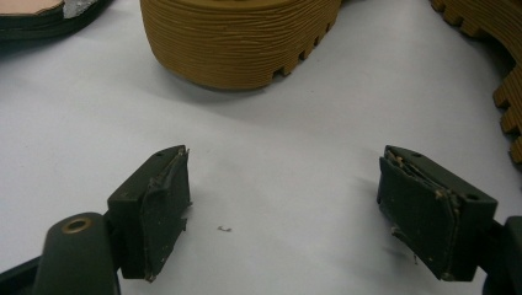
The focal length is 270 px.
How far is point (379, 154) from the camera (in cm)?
11.8
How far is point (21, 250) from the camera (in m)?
0.095
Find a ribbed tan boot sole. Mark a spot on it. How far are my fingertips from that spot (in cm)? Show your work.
Where the fingertips would meet: pixel (281, 162), depth ≈ 11.2 cm
Ribbed tan boot sole: pixel (225, 42), depth ≈ 11.4 cm
Ahead = object depth − fingertip depth = 11.4 − 11.2 = 0.2 cm
Right of the fingertips ≈ -2.4 cm
Down from the fingertips ≈ -5.1 cm
Total distance = √(ahead² + right² + down²) = √(0.2² + (-2.4)² + (-5.1)²) = 5.6 cm
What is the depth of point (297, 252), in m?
0.095
